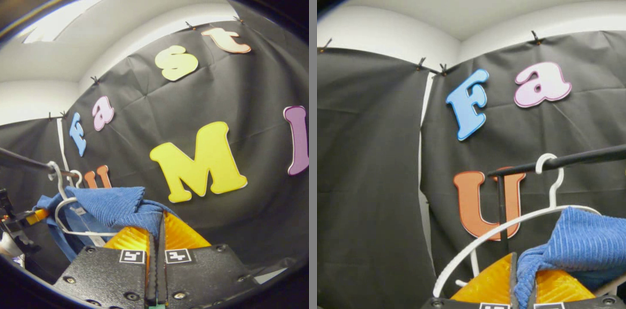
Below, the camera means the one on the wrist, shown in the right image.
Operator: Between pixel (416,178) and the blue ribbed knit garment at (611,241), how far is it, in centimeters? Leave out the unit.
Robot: 75.3
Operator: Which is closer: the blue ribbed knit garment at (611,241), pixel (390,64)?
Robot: blue ribbed knit garment at (611,241)
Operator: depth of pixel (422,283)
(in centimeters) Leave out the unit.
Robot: 59.1
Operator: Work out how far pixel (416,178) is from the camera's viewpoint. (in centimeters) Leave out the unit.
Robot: 75.9
